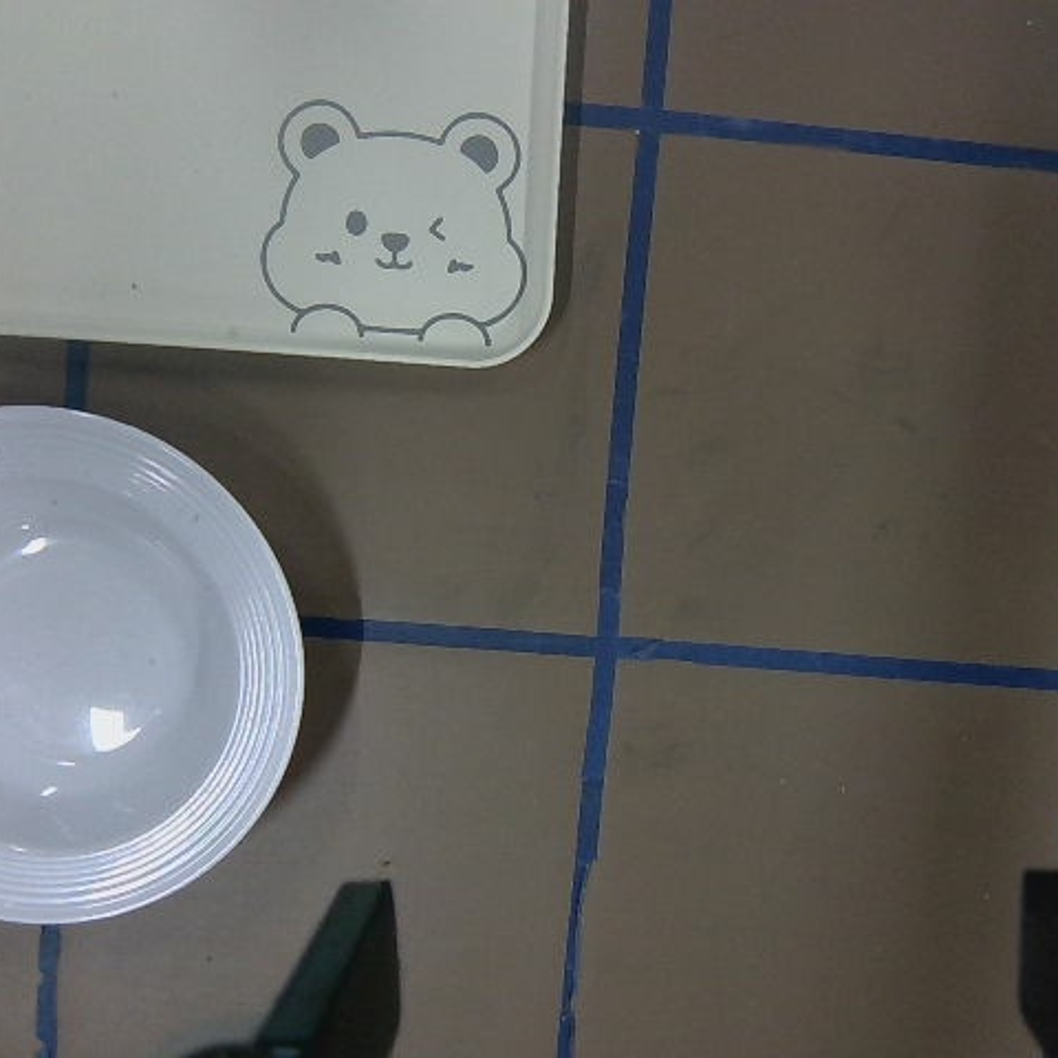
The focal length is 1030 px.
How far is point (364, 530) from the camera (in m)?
0.468
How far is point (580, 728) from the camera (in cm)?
48.1
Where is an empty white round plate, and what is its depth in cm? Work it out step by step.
Position in the image: (69, 662)
Edges: (110, 422), (110, 918)
Span in pixels = 918 - 422 = 496 px
True span ≈ 21.6 cm
Depth = focal length · true span / span in pixels = 1030 · 21.6 / 496 = 44.9 cm
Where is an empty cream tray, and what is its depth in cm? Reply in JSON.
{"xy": [139, 153], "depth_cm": 44.7}
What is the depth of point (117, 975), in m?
0.480
